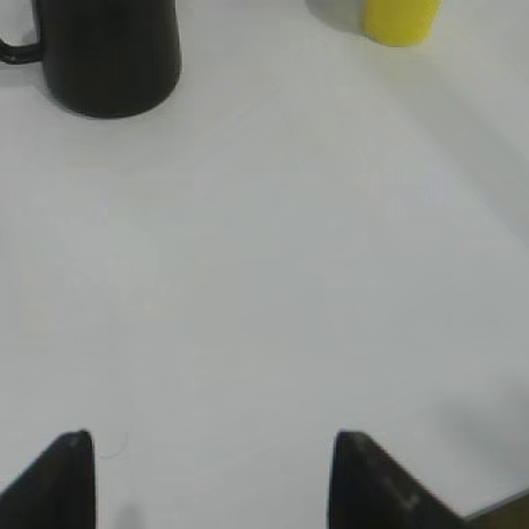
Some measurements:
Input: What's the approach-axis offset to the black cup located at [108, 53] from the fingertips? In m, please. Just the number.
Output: 0.307
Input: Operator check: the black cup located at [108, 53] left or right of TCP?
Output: left
